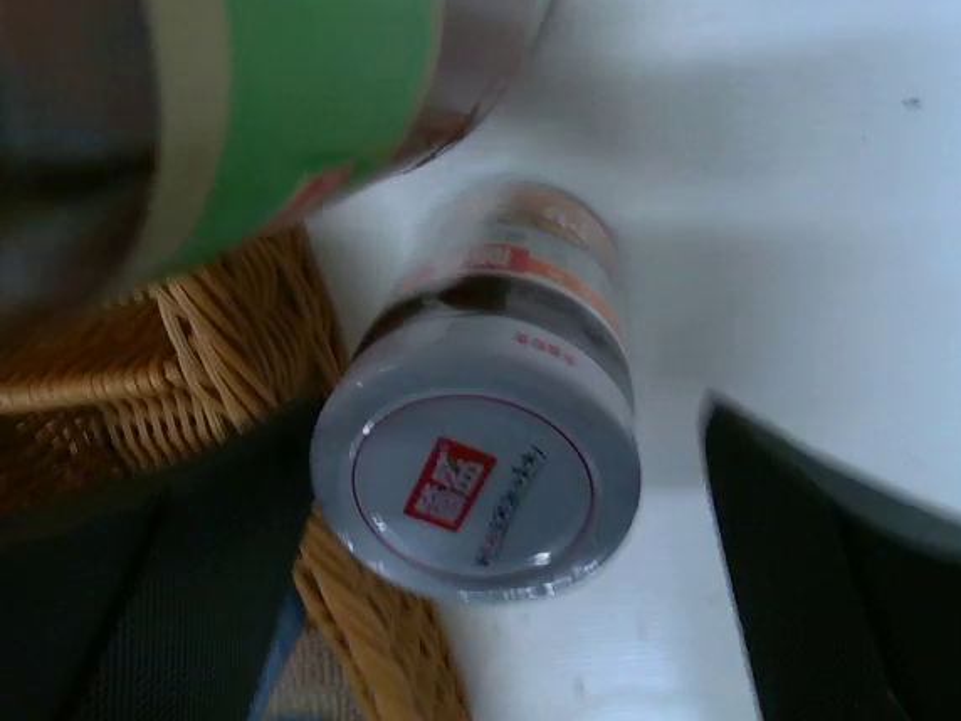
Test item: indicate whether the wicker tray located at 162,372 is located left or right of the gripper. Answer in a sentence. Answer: Horizontally, the wicker tray is offset from the gripper to the left.
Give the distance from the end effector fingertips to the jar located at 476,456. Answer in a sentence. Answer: The gap from the gripper tips to the jar located at 476,456 is around 1.4 inches.
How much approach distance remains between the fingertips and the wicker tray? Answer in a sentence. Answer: The wicker tray lies ahead of the gripper tips, along the gripper axis, by 0.2 inches.
